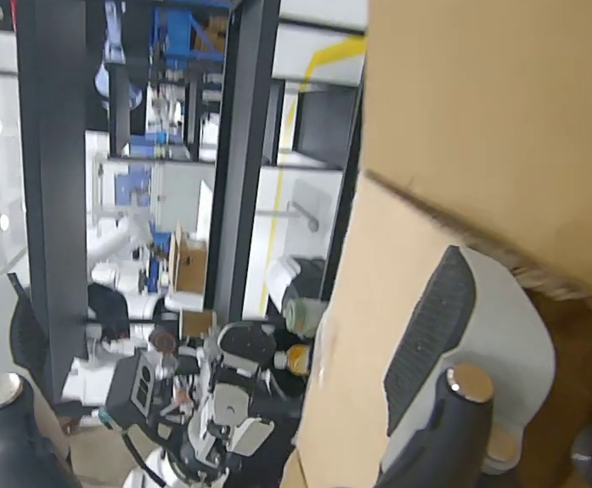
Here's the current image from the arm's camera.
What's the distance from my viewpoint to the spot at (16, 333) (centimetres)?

The camera is 8.8 cm from the spot at (16, 333).

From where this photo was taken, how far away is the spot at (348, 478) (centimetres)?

Roughly 25.8 cm from the viewpoint.

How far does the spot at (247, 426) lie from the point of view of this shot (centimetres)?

33.2 cm.

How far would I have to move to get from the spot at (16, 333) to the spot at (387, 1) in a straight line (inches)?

I'd say 7.7 in.

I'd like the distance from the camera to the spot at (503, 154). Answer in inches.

Close to 5.4 in.

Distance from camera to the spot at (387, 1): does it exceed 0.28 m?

nope

